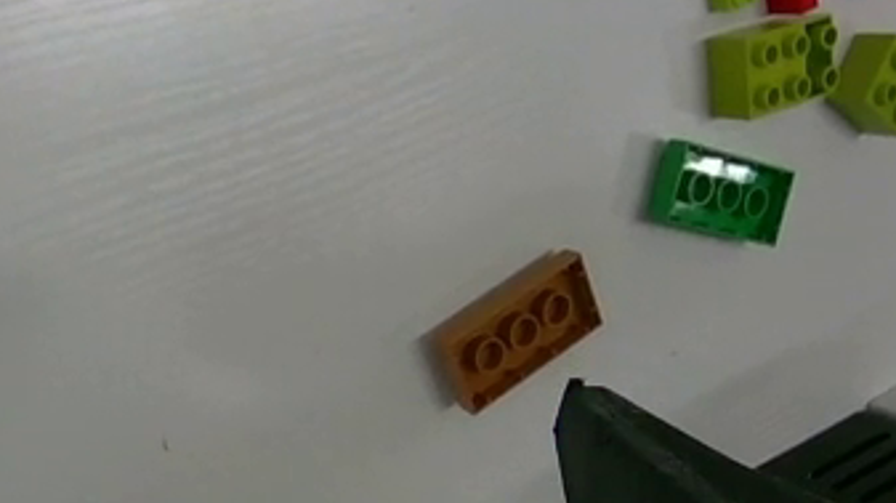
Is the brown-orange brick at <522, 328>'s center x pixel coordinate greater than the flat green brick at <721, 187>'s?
no
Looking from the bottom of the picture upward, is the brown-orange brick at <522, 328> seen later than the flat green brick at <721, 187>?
no
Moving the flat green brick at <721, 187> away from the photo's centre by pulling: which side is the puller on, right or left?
right
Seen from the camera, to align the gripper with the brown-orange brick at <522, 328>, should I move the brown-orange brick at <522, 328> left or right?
left
